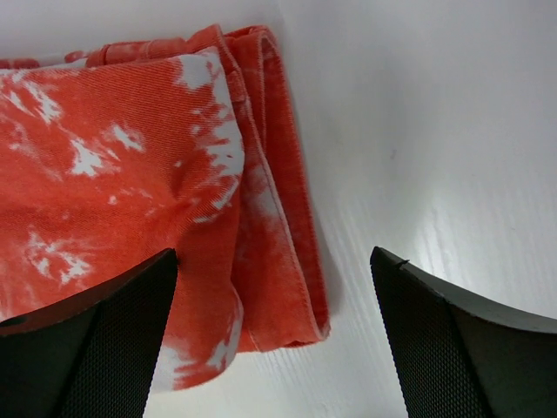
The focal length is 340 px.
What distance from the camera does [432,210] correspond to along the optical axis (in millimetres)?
183

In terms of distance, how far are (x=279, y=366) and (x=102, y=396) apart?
0.507 feet

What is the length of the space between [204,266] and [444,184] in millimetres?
130

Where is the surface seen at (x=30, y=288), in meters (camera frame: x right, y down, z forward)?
(-0.143, 0.046, 0.195)

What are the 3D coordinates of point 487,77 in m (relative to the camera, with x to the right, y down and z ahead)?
(0.104, -0.065, 0.166)

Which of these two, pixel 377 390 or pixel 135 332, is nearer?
pixel 135 332

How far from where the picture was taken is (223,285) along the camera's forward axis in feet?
0.531

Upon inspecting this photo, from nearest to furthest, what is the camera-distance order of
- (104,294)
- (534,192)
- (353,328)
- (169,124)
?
(104,294)
(169,124)
(534,192)
(353,328)

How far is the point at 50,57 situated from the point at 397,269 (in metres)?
0.240

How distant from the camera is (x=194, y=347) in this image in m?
0.155

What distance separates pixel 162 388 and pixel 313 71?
0.580ft

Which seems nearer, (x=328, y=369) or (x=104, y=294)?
(x=104, y=294)

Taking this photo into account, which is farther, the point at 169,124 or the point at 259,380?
the point at 259,380

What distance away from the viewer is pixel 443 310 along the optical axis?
0.283 ft

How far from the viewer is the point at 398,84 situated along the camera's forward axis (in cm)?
17.6

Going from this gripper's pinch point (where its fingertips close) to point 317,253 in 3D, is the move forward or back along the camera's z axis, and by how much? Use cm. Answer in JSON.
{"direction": "forward", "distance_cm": 4.9}

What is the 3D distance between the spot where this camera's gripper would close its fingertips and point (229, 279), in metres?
0.031

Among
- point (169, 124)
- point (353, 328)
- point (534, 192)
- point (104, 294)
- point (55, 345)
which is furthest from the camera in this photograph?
point (353, 328)

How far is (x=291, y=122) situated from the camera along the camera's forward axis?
0.183 meters

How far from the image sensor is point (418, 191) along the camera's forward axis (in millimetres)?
183

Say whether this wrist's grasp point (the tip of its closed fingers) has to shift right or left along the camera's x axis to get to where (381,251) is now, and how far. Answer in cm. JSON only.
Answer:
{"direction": "right", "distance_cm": 4.6}

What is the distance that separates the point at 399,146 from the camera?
0.594ft

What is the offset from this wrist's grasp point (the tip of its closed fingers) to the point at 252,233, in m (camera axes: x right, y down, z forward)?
(-0.011, -0.008, 0.033)

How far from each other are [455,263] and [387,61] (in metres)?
0.114

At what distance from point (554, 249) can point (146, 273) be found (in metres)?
0.195

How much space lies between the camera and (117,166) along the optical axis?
159mm

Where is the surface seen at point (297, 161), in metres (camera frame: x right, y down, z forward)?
(0.011, -0.026, 0.186)
